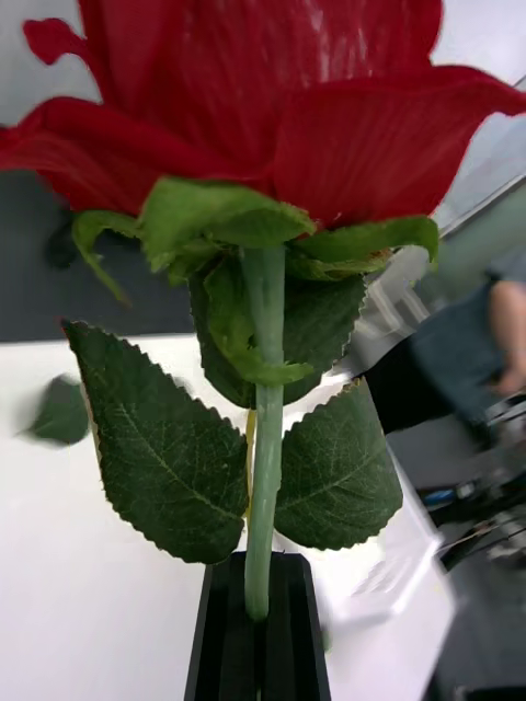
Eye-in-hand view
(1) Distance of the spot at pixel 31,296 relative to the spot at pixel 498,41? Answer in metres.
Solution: 3.298 metres
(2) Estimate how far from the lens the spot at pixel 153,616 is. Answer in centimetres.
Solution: 48.8 centimetres
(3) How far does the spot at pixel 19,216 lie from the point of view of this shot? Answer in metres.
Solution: 1.667 metres
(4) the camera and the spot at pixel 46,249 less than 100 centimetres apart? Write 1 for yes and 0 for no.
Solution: 0
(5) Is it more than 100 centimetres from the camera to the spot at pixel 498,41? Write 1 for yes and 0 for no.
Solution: 1
